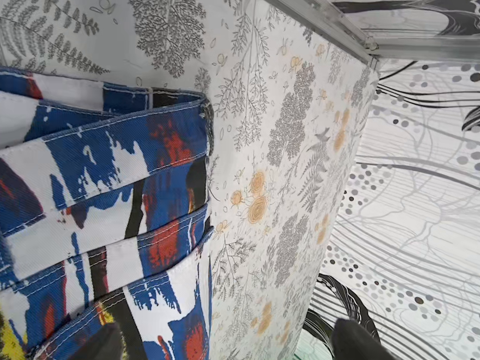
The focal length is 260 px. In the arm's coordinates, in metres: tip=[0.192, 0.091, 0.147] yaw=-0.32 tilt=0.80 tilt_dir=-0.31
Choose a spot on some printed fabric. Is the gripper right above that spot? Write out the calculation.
Printed fabric: pixel (52, 212)
Where the gripper would land: (103, 215)
Offset right in the picture: about -0.024 m
Offset up in the picture: about 0.012 m
Picture right, in the arm's axes = (cos(yaw), sin(yaw)) = (cos(-0.32), sin(-0.32)) = (0.949, -0.315)
Picture up, in the arm's axes = (-sin(yaw), cos(yaw)) = (0.315, 0.949)
Move = offset right * picture right + offset up * picture up = -0.024 * (0.949, -0.315) + 0.012 * (0.315, 0.949) = (-0.019, 0.019) m
New position = tip + move = (0.192, 0.091) + (-0.019, 0.019) = (0.173, 0.110) m
Length of the move = sqrt((-0.019)^2 + 0.019^2) = 0.027 m
Lined up (within 0.02 m)? 0.027 >= 0.02, so no
